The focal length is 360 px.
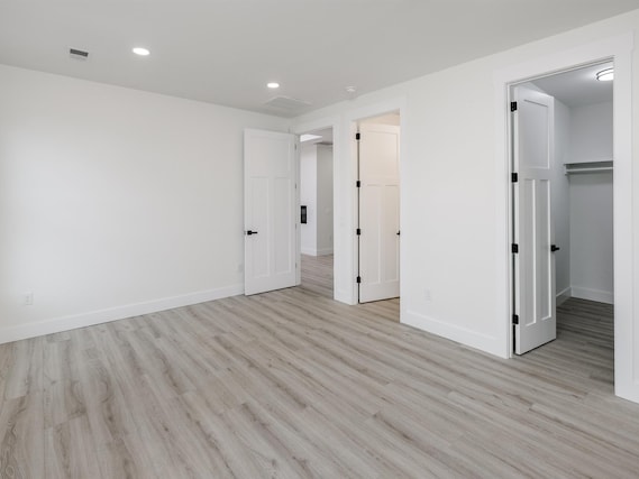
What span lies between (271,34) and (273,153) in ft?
8.68

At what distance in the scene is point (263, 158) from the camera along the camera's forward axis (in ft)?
17.5

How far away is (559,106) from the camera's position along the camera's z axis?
491 centimetres

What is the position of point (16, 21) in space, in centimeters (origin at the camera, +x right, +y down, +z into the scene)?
(-223, -160, 256)

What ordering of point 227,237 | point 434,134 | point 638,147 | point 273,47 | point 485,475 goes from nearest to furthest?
point 485,475, point 638,147, point 273,47, point 434,134, point 227,237

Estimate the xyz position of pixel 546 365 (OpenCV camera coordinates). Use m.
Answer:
(1.90, 1.06, 3.12)

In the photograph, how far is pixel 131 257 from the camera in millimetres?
4246

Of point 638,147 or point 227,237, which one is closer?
point 638,147

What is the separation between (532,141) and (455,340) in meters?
2.00

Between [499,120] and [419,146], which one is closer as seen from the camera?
[499,120]

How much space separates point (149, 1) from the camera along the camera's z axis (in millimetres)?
2335

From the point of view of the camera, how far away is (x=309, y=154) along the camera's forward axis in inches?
377

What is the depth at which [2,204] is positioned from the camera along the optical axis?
3.36 m

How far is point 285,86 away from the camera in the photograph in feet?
13.5

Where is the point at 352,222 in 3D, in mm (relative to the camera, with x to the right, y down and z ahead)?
(420, -221, 4749)

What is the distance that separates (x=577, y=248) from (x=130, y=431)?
19.1 feet

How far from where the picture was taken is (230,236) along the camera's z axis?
5.16 meters

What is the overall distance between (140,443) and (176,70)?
10.8 ft

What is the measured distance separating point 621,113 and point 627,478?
223cm

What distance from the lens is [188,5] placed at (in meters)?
2.38

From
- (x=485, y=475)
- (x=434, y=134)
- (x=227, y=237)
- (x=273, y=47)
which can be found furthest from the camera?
(x=227, y=237)

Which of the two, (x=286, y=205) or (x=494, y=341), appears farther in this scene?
(x=286, y=205)

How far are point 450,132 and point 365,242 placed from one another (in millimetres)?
1806
